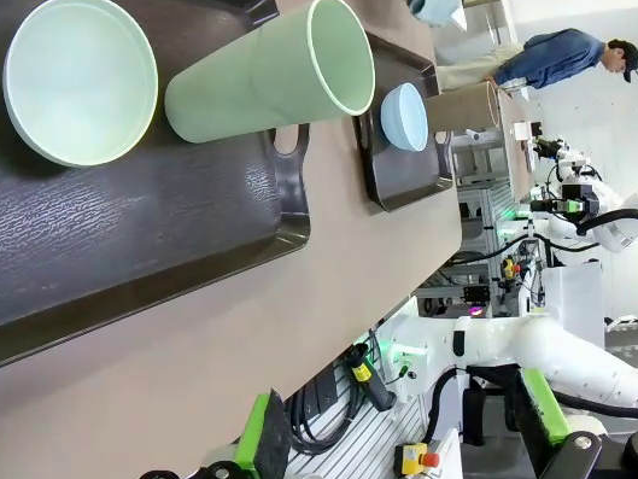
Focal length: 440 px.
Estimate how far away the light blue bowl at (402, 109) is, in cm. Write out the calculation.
Actual span ≈ 11.3 cm
Edges: (398, 87), (408, 150)
Apparent span = √((408 - 398)² + (150 - 87)²) = 64 px
Distance from the camera = focal length · actual span / apparent span = 440 · 11.3 / 64 = 77.7 cm
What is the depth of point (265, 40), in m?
0.288
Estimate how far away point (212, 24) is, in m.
0.417
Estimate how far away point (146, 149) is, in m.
0.341
